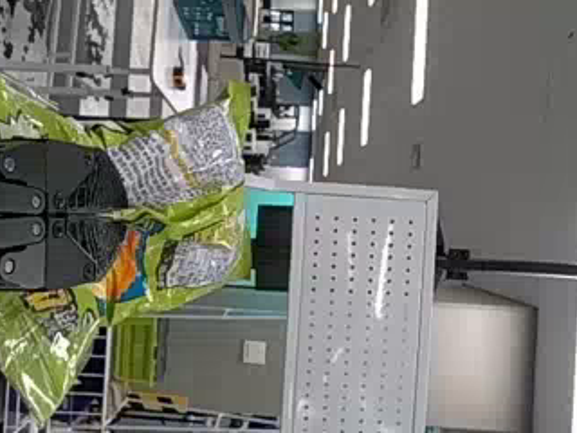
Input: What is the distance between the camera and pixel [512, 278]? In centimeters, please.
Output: Approximately 247.6 centimeters.
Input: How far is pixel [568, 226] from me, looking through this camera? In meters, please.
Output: Approximately 2.058 meters.
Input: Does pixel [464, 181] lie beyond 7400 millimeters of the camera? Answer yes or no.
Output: No.
